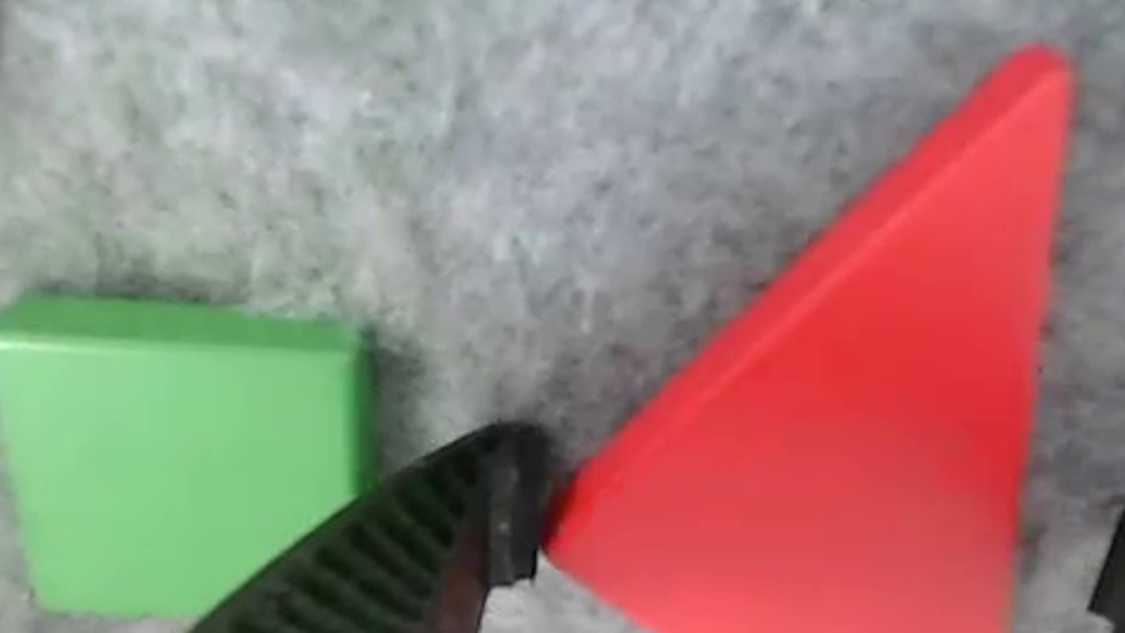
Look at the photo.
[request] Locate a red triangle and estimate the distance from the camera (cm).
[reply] column 859, row 459, 10.9 centimetres
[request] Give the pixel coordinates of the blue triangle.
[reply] I can't tell, because I don't see any blue triangle.
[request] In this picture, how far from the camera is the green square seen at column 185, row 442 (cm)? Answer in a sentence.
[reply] The green square seen at column 185, row 442 sits 10.7 centimetres from the camera.
